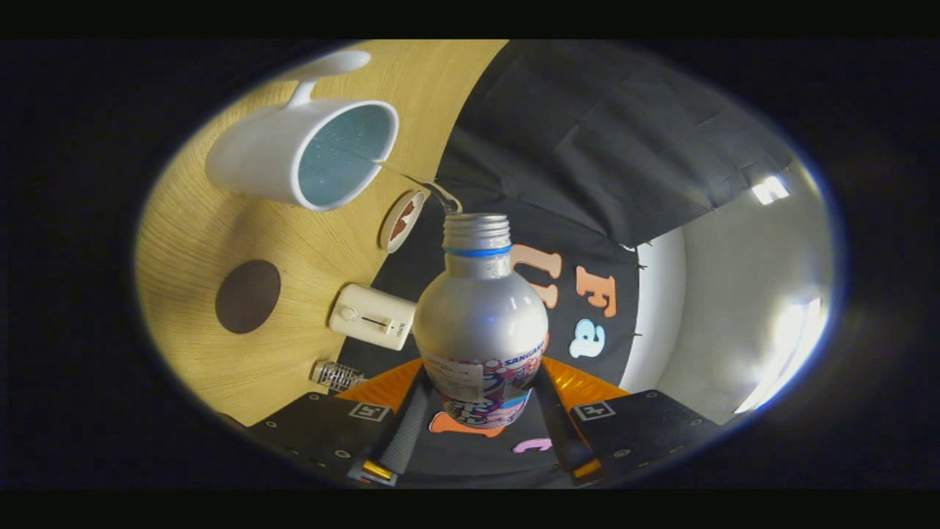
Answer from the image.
Say the depth of the silver bottle.
0.091 meters
How much is the width of the silver bottle?
0.060 meters
